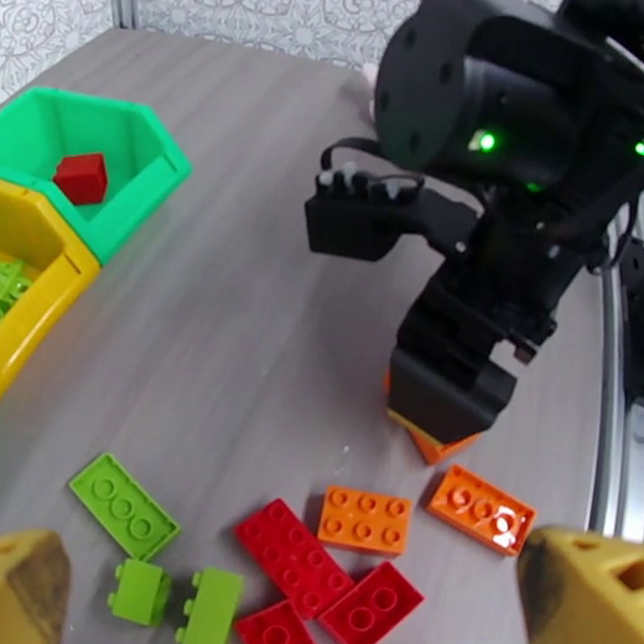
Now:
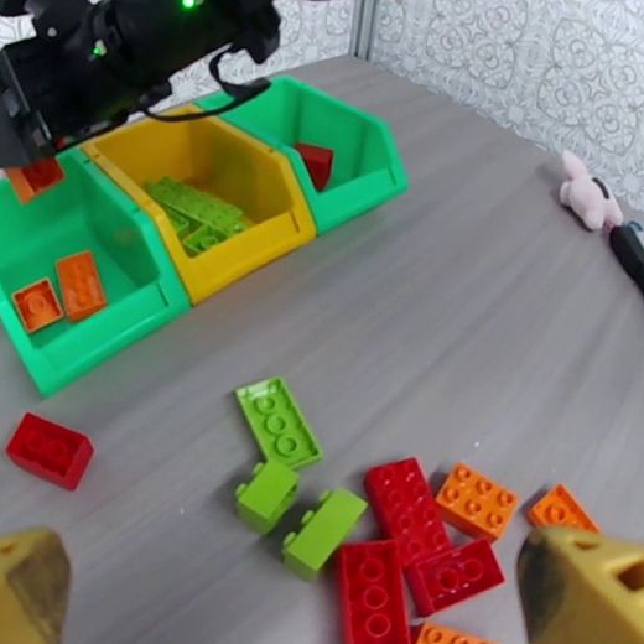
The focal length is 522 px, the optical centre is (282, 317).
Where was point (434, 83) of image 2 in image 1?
[209, 29]
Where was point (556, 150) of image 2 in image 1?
[357, 62]
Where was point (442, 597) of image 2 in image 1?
[362, 638]
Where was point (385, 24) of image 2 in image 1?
out of view
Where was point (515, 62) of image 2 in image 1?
out of view
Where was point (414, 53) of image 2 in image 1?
[181, 4]
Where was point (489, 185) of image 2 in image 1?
[287, 128]
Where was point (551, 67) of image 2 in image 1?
out of view
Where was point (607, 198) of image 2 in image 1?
hidden
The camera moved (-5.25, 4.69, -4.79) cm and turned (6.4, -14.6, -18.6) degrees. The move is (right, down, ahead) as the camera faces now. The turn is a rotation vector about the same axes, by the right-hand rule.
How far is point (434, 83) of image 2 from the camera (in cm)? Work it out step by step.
Same point in image 1: (209, 29)
Lens distortion: too large to triangulate
Depth by eye ≈ 76.9 cm
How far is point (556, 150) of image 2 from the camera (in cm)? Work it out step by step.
Same point in image 1: (357, 62)
Lens distortion: too large to triangulate
Depth by eye ≈ 66.4 cm
